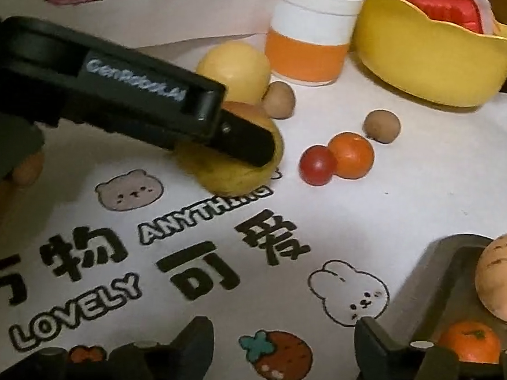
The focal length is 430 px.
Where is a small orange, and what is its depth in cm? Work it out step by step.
Pixel: (354, 154)
Opposite edges: (345, 132), (360, 178)
Span in the image = √((360 − 345)² + (178 − 132)²) = 48 px
Real span ≈ 3.2 cm
Depth = focal length × real span ÷ span in the image = 430 × 3.2 ÷ 48 = 28.7 cm
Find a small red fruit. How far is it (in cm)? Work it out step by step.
Pixel: (319, 165)
Opposite edges: (318, 145), (318, 185)
Span in the image = 185 − 145 = 40 px
Real span ≈ 2.6 cm
Depth = focal length × real span ÷ span in the image = 430 × 2.6 ÷ 40 = 27.9 cm
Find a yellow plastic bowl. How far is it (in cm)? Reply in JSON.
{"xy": [441, 63], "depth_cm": 36.6}
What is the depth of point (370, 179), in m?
0.295
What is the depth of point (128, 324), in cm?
17.3
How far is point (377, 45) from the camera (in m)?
0.398
